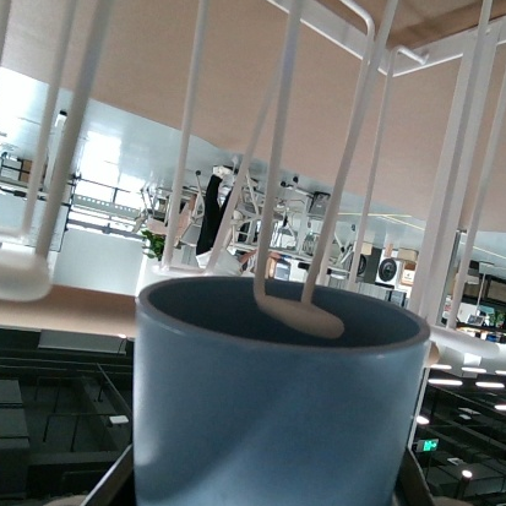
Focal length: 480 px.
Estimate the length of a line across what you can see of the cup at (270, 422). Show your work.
True size ~ 6.6 cm
Opposite edges: (134, 422), (411, 422)
Apparent size = 411 - 134 = 277 px
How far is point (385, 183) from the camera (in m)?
0.645
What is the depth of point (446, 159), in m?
0.214
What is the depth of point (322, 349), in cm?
9.3
